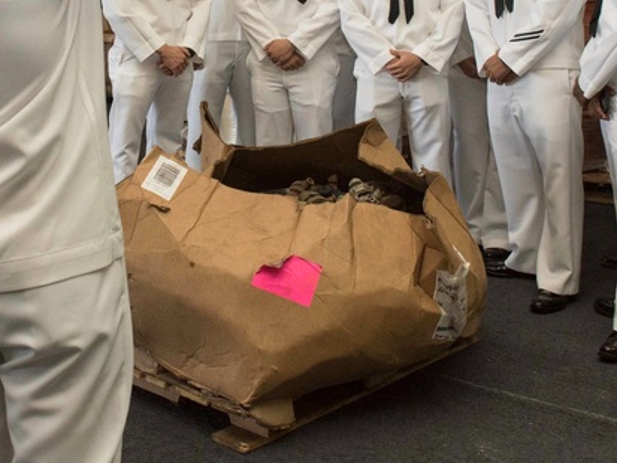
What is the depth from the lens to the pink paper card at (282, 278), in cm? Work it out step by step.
Opposite edges: (253, 273), (314, 296)
True span parallel to the image plane ≈ 19.3 cm
Span in the image = sqrt((314 - 253)^2 + (296 - 273)^2) = 65 px
Focal length ≈ 1170 px
Distance = focal length * true span / span in the image = 1170 * 19.3 / 65 = 347.4 cm
